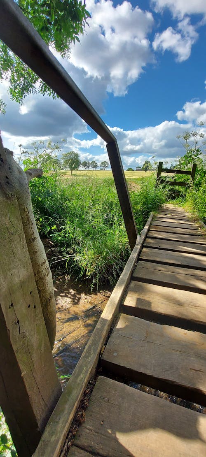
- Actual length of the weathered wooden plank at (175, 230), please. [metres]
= 0.850
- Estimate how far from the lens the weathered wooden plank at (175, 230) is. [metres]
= 3.875
